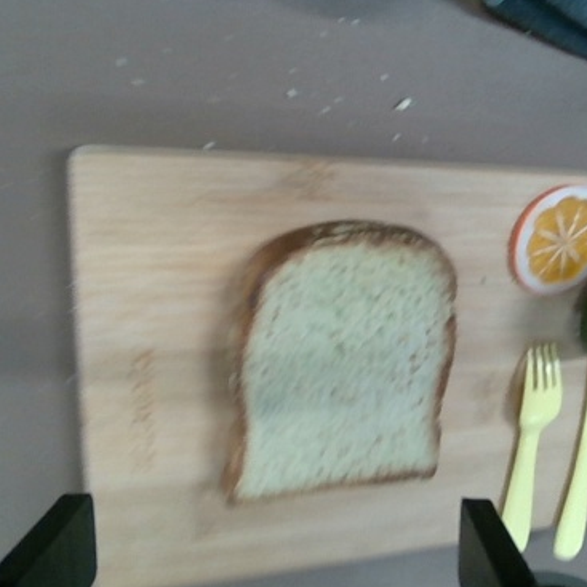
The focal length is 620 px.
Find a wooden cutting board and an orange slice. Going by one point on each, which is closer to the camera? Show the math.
Wooden cutting board: at (168, 221), depth ≈ 25.8 cm
Orange slice: at (563, 232), depth ≈ 31.2 cm
Depths: 25.8 < 31.2
Answer: wooden cutting board
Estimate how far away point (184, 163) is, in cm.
25.2
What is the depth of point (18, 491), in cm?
30.2
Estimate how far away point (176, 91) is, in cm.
25.2
